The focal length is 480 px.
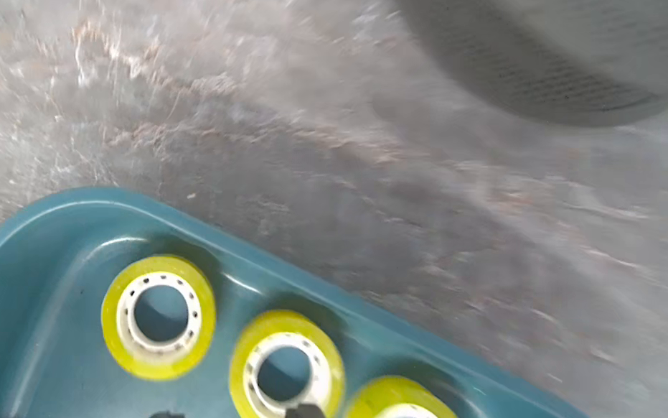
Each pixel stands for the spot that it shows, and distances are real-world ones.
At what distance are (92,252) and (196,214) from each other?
0.168ft

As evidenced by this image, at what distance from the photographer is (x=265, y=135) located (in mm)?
230

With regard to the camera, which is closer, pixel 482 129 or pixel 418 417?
pixel 418 417

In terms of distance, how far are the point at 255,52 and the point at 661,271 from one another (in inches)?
8.53

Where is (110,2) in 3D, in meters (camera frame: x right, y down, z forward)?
(-0.110, -0.095, 0.216)

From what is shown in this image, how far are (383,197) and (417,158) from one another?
24 millimetres

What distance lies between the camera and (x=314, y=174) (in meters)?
0.23

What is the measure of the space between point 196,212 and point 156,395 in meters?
0.08

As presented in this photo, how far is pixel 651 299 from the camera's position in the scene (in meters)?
0.27

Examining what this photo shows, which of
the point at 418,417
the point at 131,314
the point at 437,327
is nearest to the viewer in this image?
the point at 131,314

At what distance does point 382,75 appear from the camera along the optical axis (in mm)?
242

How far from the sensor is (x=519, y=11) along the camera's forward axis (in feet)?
0.60

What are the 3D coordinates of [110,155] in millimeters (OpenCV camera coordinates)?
(-108, -24, 214)

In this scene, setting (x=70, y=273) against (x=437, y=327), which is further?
(x=437, y=327)

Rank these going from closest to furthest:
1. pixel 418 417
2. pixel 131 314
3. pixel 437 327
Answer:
1. pixel 131 314
2. pixel 418 417
3. pixel 437 327

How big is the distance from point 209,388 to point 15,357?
0.09 m

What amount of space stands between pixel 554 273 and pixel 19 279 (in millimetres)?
239

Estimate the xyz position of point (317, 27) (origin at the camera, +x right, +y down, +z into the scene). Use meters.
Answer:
(-0.010, -0.084, 0.236)

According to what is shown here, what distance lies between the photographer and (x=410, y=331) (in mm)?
171

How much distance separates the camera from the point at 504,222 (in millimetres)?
252

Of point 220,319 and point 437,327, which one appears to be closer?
point 220,319

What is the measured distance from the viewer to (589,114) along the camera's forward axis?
260 mm

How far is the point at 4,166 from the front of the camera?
0.20 m
